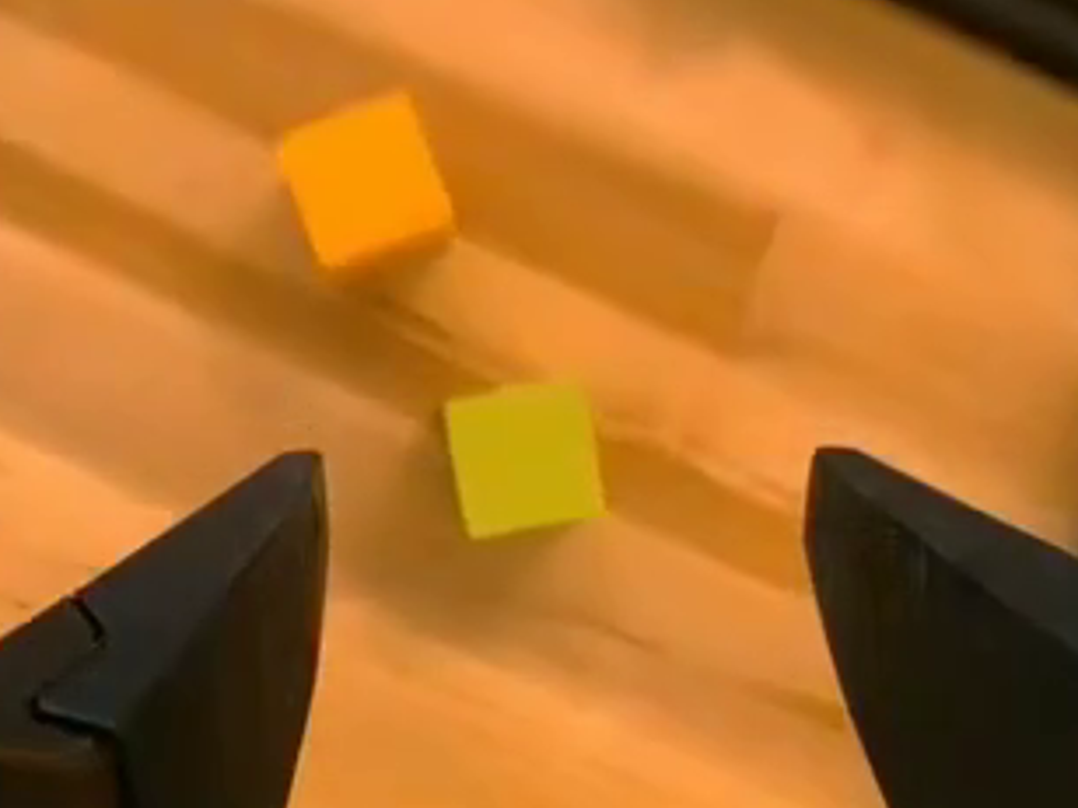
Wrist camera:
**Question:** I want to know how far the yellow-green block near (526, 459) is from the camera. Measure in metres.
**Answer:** 0.239 metres

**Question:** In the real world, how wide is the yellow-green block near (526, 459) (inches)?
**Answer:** 1.2 inches

